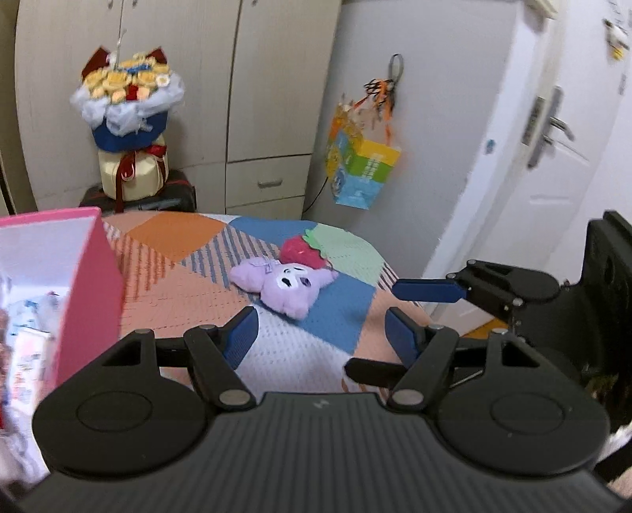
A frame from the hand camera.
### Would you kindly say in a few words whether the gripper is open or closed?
It is open.

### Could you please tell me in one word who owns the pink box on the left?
Unknown

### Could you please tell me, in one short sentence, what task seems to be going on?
The gripper seems to be reaching toward soft toys on a patchwork surface, perhaps to pick one up.

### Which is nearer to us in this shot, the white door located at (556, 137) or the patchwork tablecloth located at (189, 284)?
patchwork tablecloth

